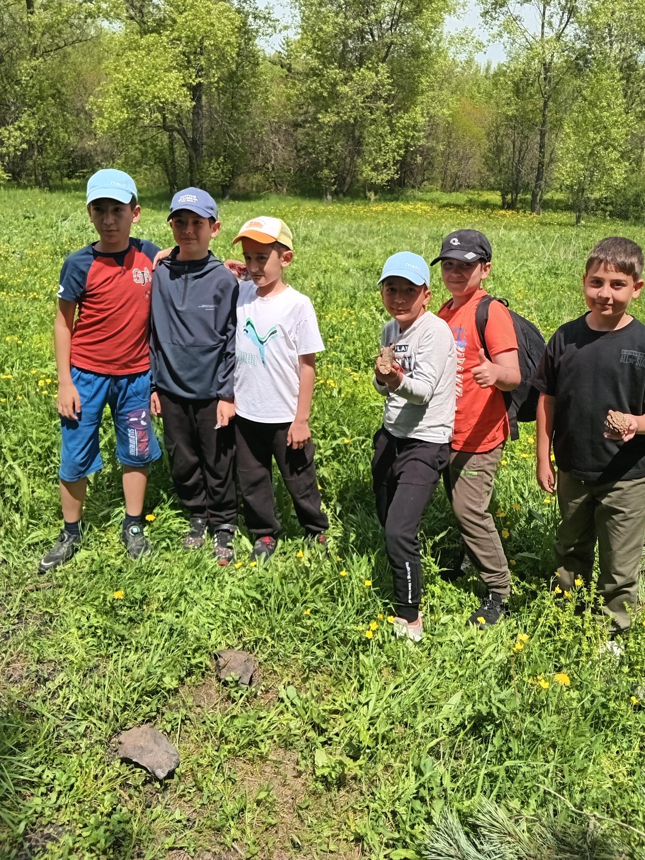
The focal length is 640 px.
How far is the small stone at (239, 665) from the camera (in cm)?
284.4
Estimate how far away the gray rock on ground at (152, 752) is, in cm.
244.1
